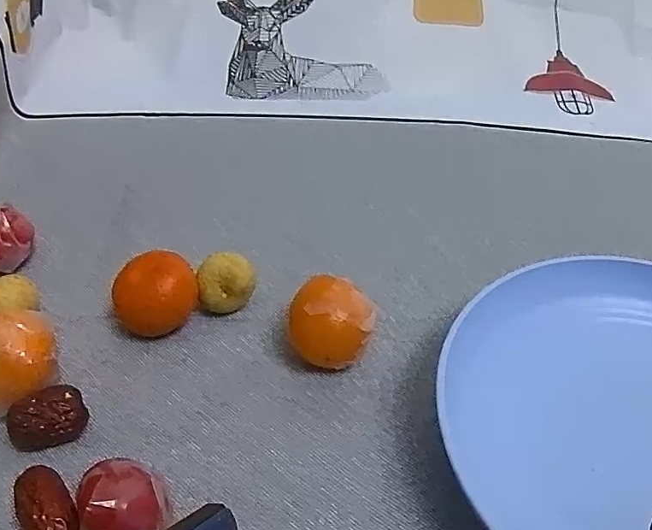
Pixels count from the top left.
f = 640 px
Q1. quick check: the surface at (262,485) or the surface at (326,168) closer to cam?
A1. the surface at (262,485)

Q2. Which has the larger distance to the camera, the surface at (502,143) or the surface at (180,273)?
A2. the surface at (502,143)

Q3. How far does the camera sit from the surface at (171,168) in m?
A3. about 0.382 m

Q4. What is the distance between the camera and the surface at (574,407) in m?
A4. about 0.233 m

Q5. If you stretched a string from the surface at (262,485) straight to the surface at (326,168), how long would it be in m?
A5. about 0.223 m

